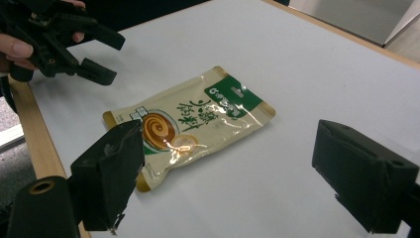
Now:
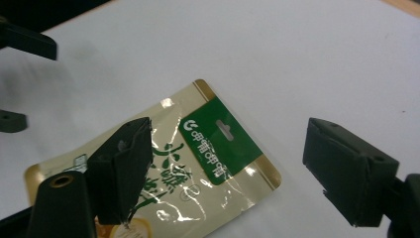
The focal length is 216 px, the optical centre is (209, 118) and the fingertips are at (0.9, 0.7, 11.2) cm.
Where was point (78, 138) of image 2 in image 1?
[135, 98]
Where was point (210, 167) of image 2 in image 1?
[230, 111]
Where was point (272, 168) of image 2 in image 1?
[270, 107]
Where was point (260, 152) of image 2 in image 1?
[261, 101]
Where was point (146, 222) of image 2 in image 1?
[193, 137]
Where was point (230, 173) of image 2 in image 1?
[242, 113]
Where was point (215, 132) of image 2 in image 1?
[230, 93]
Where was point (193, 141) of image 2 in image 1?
[217, 98]
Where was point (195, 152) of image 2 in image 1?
[219, 104]
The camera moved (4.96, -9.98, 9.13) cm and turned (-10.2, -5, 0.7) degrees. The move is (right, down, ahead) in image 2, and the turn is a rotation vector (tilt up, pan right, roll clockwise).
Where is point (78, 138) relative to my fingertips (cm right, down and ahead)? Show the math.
Match in image 1: (135, 98)
Lens distortion: small
With the camera's turn undone = (135, 98) rotated by (10.2, 5, -0.7) degrees = (153, 60)
Parallax in y = 60 - 138 = -78 px
Pixels from centre = 60 - 118 = -58 px
Depth = (focal length * move down - pixels from centre * move ahead) / parallax = (216 * (-9.98) - (-58) * 9.13) / (-78) = (-2155.68 - (-529.54)) / (-78) = -1626.14 / (-78) = 20.8 cm
Right of the camera = (x - centre x) * depth / focal length = (78 - 209) * 20.8 / 216 = -12.6 cm
Down from the camera = (y - centre y) * depth / focal length = (138 - 118) * 20.8 / 216 = 1.9 cm
From the fingertips = (right, down, depth) - fingertips = (-12.6, 1.9, 20.8) - (0.9, 0.7, 11.2) = (-13.5, 1.2, 9.6) cm
Between the fingers? no
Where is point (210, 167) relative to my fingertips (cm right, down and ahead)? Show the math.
Match in image 1: (230, 111)
Lens distortion: small
With the camera's turn undone = (230, 111) rotated by (10.2, 5, -0.7) degrees = (250, 71)
Parallax in y = 71 - 167 = -96 px
Pixels from centre = 71 - 118 = -47 px
Depth = (focal length * move down - pixels from centre * move ahead) / parallax = (216 * (-9.98) - (-47) * 9.13) / (-96) = (-2155.68 - (-429.11)) / (-96) = -1726.57 / (-96) = 18.0 cm
Right of the camera = (x - centre x) * depth / focal length = (210 - 209) * 18.0 / 216 = 0.1 cm
Down from the camera = (y - centre y) * depth / focal length = (167 - 118) * 18.0 / 216 = 4.1 cm
From the fingertips = (right, down, depth) - fingertips = (0.1, 4.1, 18.0) - (0.9, 0.7, 11.2) = (-0.8, 3.4, 6.8) cm
Between the fingers? no
